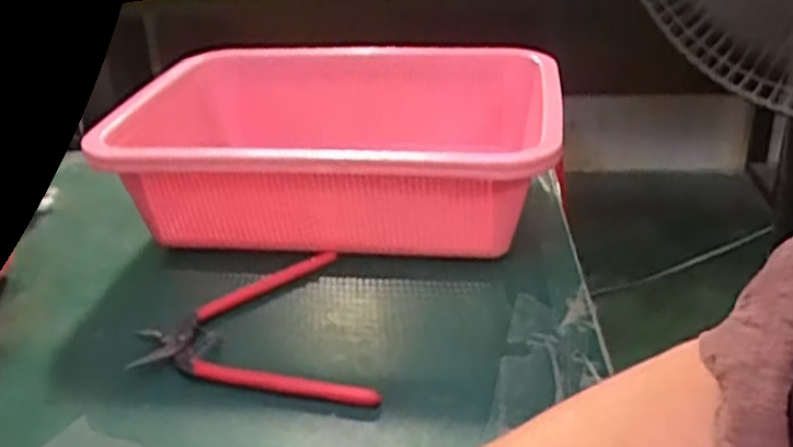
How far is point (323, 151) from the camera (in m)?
0.512
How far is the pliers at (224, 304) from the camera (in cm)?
46.0
